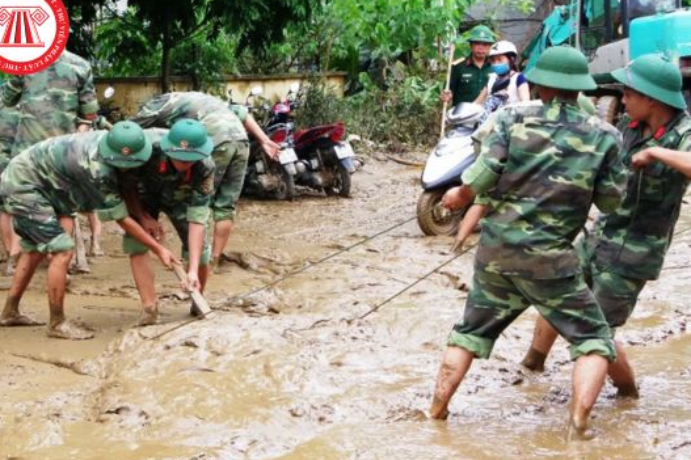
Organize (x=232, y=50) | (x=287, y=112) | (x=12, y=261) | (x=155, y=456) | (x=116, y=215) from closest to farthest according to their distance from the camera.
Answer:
1. (x=155, y=456)
2. (x=116, y=215)
3. (x=12, y=261)
4. (x=287, y=112)
5. (x=232, y=50)

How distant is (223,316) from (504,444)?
2125mm

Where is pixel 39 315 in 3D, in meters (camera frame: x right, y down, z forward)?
(-1.82, 0.51, 6.92)

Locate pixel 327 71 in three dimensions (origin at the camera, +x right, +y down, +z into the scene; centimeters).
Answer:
(-25, -219, 1599)

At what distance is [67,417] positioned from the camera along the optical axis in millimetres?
5018

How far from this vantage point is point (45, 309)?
23.3ft

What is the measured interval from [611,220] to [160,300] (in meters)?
3.22

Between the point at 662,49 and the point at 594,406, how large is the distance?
917 centimetres

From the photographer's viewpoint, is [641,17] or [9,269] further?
[641,17]

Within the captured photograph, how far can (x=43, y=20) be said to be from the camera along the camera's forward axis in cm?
808

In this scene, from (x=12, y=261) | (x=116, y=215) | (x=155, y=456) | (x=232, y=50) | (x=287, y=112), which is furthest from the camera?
(x=232, y=50)

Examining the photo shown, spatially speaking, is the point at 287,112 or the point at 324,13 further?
the point at 324,13

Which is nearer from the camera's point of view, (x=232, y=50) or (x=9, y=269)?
(x=9, y=269)

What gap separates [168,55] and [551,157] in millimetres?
7804

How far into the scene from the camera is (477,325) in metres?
4.80

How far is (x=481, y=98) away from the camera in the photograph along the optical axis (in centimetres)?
980

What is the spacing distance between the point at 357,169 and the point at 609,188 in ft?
29.5

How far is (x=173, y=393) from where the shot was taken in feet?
17.4

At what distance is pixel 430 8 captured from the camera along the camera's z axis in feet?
52.1

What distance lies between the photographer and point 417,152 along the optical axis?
50.0 ft

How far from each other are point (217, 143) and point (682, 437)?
11.8 ft

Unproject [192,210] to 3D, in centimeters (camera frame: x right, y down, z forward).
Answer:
(-84, -11, 636)

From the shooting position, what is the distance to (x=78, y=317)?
22.5 ft
